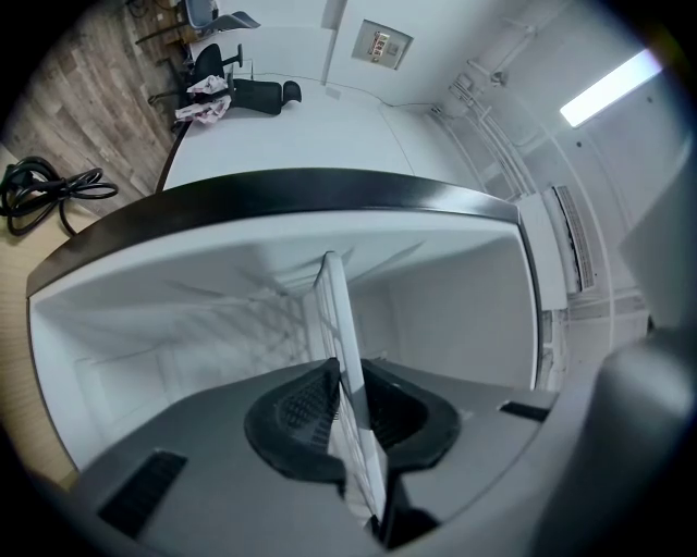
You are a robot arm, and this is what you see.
The distance from the camera to the spot at (390, 326) is 25.7 centimeters.
Between the spot at (367, 297) and the spot at (290, 205), the one that comes first in depth is the spot at (290, 205).
The spot at (266, 184) sits 6.3 centimeters from the camera.
From the spot at (286, 308) to the spot at (266, 184) it is 18.7 centimeters.
The camera depth at the spot at (286, 308) is 22.2 centimeters.
Relative to the camera, the spot at (273, 344) sits at a depth of 22.1 centimeters.
A string stretched from the spot at (367, 297) to the spot at (390, 326) would measure 6.2 centimeters.
